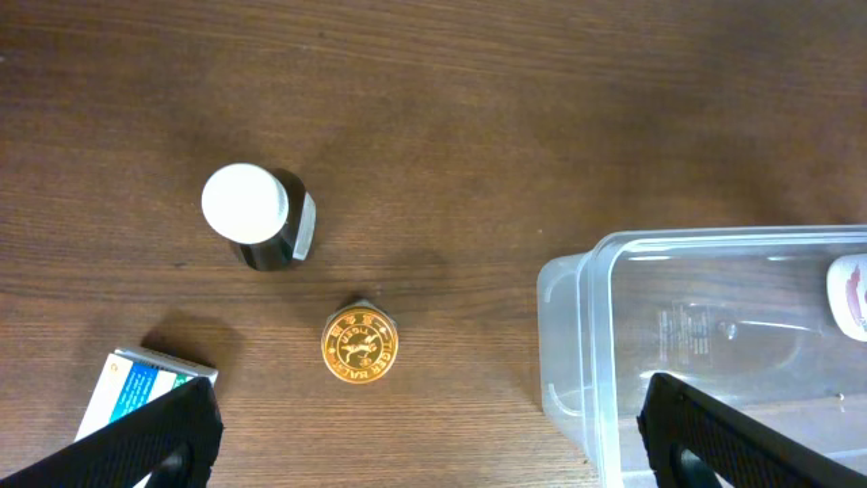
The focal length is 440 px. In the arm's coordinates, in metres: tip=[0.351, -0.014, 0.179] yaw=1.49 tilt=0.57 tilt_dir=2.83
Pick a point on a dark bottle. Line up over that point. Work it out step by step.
Dark bottle: at (258, 202)
Spot straight below the gripper: (392, 334)
Error right in the image ≈ -0.056 m
Error up in the image ≈ 0.057 m
Image right, in the arm's axes = (cos(yaw), sin(yaw)) = (cos(1.49), sin(1.49)) = (0.081, 0.997)
Image up, in the arm's axes = (-sin(yaw), cos(yaw)) = (-0.997, 0.081)
Move = error right * image right + error up * image up = -0.056 * (0.081, 0.997) + 0.057 * (-0.997, 0.081) = (-0.061, -0.051) m
Target = tip + move = (0.351, -0.014) + (-0.061, -0.051) = (0.290, -0.065) m
Distance to move = sqrt((-0.061)^2 + (-0.051)^2) = 0.080 m
Lined up already (within 0.02 m)? 0.080 >= 0.02, so no
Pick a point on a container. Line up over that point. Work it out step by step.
Container: at (694, 304)
Spot straight below the gripper: (392, 334)
Error right in the image ≈ 0.223 m
Error up in the image ≈ 0.015 m
Image right, in the arm's axes = (cos(yaw), sin(yaw)) = (cos(1.49), sin(1.49)) = (0.081, 0.997)
Image up, in the arm's axes = (-sin(yaw), cos(yaw)) = (-0.997, 0.081)
Move = error right * image right + error up * image up = 0.223 * (0.081, 0.997) + 0.015 * (-0.997, 0.081) = (0.003, 0.224) m
Target = tip + move = (0.351, -0.014) + (0.003, 0.224) = (0.354, 0.210) m
Distance to move = sqrt(0.003^2 + 0.224^2) = 0.224 m
Lined up already (within 0.02 m)? 0.224 >= 0.02, so no
